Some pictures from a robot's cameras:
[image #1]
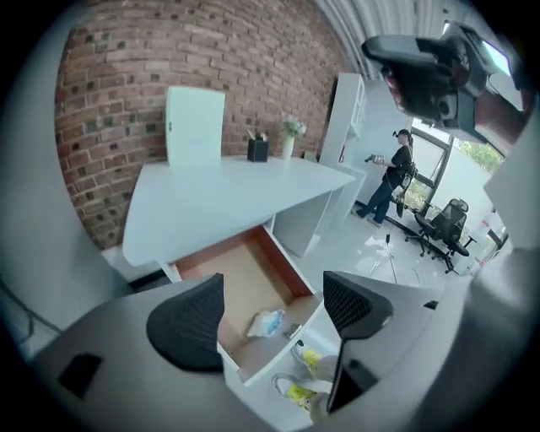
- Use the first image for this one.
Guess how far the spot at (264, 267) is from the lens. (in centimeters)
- The camera is 41.4cm from the spot at (264, 267).
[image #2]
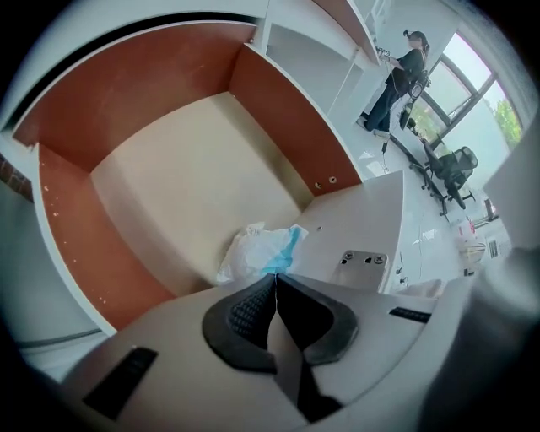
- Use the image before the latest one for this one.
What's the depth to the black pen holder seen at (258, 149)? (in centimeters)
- Maybe 61.4cm.
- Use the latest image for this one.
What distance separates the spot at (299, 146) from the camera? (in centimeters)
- Looks like 17.8cm.
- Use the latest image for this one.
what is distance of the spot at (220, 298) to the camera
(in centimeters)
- It's about 6.5cm away.
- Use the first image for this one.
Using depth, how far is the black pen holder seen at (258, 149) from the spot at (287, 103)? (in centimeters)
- It's about 61.1cm.
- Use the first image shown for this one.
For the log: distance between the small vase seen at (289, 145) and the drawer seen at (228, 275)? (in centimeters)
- roughly 89.8cm
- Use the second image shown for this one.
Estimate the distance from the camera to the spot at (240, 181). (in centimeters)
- 16.5cm, roughly.
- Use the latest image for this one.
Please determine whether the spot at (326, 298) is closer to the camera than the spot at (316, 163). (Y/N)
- Y
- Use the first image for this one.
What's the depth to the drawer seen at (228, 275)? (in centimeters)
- 35.5cm from the camera.
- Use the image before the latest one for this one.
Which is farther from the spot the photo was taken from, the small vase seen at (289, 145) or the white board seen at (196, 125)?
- That would be the small vase.
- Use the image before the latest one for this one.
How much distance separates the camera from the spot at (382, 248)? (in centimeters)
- I'd say 155.9cm.
